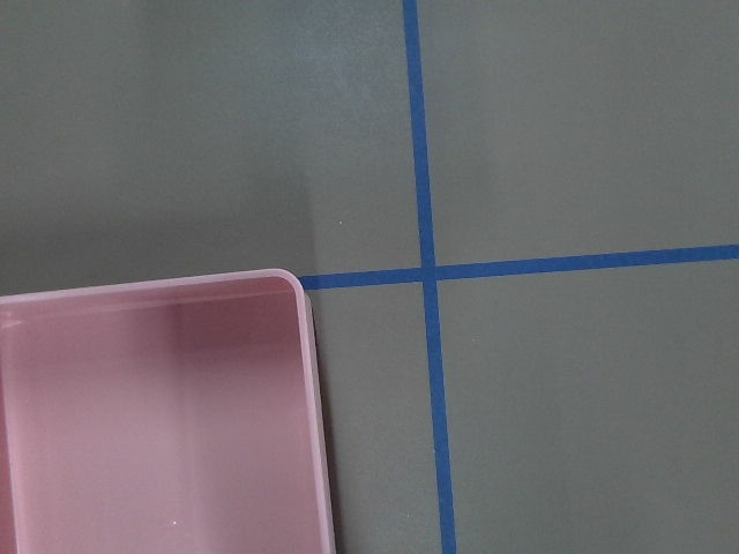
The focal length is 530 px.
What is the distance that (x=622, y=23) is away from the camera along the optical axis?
15.24 inches

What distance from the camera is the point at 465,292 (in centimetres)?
38.2

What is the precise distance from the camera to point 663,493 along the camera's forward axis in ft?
1.232

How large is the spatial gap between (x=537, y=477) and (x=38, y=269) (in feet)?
1.268

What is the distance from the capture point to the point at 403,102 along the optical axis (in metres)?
0.386

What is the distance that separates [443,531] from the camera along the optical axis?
0.376 m

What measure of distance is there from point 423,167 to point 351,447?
0.676ft

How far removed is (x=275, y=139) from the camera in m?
0.386

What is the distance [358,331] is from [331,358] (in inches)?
1.05

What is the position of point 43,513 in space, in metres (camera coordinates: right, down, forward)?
(-0.231, 0.168, 0.375)

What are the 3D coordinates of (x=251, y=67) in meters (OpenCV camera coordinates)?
(-0.087, -0.151, 0.388)

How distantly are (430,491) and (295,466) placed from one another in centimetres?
9.7

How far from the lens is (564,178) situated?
15.10 inches

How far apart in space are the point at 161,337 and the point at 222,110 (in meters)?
0.170

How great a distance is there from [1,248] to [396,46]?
32.2 centimetres

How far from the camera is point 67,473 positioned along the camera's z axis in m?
0.376

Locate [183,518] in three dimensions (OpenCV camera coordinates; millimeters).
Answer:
(-132, 171, 374)

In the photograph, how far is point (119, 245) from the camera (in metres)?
0.385
